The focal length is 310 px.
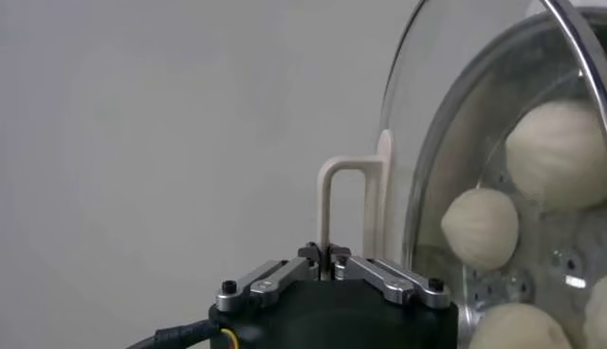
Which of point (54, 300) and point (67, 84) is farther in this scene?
point (54, 300)

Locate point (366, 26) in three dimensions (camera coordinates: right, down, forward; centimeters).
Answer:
(10.2, -25.7, 52.6)

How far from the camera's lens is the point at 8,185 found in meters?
0.552

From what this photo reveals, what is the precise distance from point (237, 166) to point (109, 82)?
10.32 inches

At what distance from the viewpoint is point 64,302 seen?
577mm

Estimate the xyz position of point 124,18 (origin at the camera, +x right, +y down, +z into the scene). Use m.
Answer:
(-0.308, -0.269, 0.522)

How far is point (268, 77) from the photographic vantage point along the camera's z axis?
0.531 metres

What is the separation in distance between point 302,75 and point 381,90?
0.139 metres

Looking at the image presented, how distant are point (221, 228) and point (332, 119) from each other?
0.274m

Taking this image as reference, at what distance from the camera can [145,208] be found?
0.557 metres

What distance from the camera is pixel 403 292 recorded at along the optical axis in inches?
5.78

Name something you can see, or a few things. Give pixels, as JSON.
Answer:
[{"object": "handle", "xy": [327, 205]}]

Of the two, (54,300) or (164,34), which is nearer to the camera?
(164,34)

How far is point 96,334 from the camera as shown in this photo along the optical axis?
0.585 meters

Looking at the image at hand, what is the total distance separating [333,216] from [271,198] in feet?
0.374

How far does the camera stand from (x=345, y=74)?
53.3cm

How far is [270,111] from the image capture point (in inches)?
21.13
